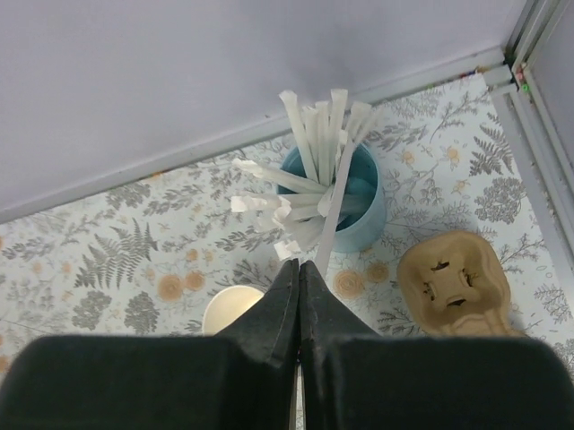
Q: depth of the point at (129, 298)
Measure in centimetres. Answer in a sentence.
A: It's about 58.9cm away.
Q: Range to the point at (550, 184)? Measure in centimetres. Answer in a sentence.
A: The point at (550, 184) sits about 48.0cm away.
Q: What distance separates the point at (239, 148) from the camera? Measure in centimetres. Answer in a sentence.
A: I'd say 59.1cm.
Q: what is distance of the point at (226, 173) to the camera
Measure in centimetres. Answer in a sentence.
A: That's 58.8cm.
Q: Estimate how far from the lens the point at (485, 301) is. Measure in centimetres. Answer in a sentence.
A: The depth is 41.3cm.
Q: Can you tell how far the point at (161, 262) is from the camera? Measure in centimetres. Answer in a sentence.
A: I'd estimate 58.7cm.
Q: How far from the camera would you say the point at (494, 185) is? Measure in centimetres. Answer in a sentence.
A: I'd estimate 48.0cm.
